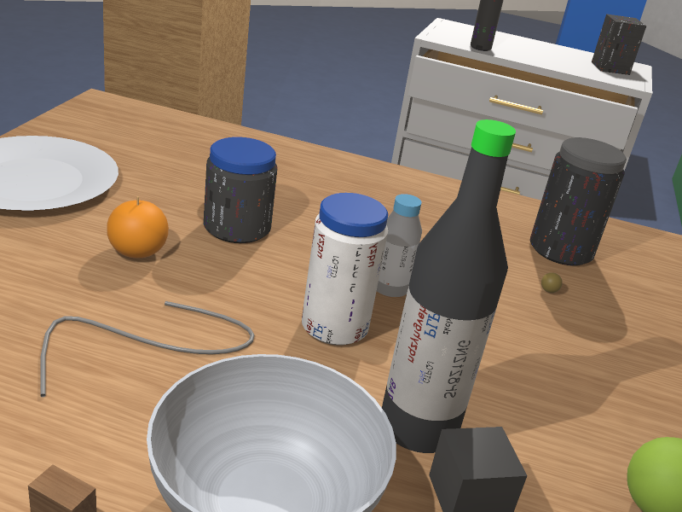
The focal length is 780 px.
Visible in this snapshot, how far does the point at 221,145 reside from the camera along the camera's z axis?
94.3 centimetres

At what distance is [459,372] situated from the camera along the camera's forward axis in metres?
0.658

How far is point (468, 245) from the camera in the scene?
60.4cm

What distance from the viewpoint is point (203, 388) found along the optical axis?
652 millimetres

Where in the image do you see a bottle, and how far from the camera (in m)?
[400, 246], 0.877 m

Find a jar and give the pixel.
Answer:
(577, 200)

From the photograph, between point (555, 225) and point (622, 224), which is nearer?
point (555, 225)

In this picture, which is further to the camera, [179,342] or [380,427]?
[179,342]

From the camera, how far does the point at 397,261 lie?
888 mm

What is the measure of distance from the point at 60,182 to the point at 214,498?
1.867ft

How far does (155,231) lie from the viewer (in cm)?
87.9

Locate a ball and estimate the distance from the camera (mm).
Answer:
(551, 282), 954 mm

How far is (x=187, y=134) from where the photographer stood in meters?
1.225

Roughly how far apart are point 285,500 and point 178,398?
11.9 centimetres

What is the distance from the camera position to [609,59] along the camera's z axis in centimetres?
185.1

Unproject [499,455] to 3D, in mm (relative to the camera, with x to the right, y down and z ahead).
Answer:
(130, 163, 637)

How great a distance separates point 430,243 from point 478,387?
0.767 feet

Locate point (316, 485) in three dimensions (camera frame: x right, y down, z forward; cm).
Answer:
(-2.0, 19.1, 64.6)

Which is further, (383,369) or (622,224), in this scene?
(622,224)

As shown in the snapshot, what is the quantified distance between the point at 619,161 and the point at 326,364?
46.4 cm
